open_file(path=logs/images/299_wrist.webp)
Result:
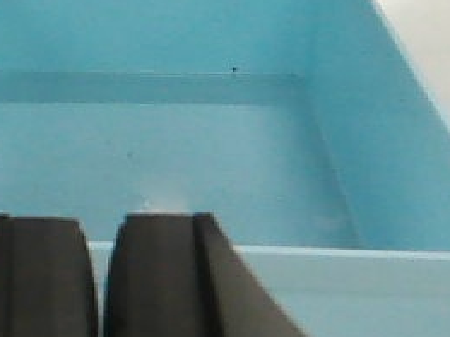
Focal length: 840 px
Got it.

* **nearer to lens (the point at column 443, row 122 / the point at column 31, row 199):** point at column 443, row 122
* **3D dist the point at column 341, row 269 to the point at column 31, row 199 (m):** 0.216
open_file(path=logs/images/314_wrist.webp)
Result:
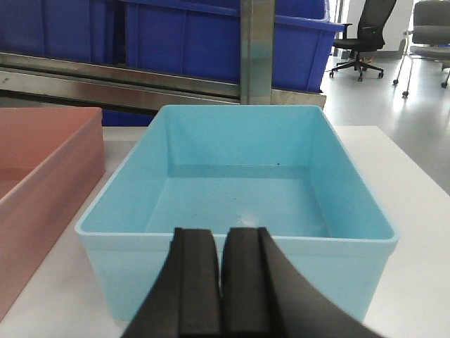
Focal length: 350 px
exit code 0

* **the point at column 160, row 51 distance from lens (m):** 0.738
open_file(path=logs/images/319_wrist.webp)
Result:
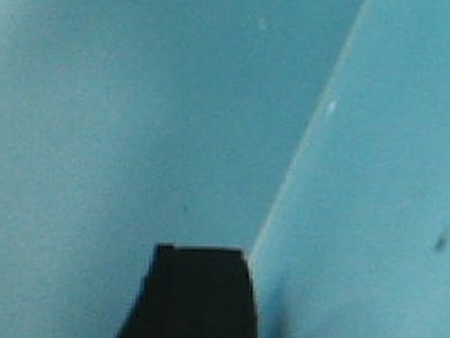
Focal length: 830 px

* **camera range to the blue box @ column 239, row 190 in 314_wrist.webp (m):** 0.487
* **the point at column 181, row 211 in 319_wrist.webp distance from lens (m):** 0.180
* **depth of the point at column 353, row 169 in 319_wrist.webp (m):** 0.130
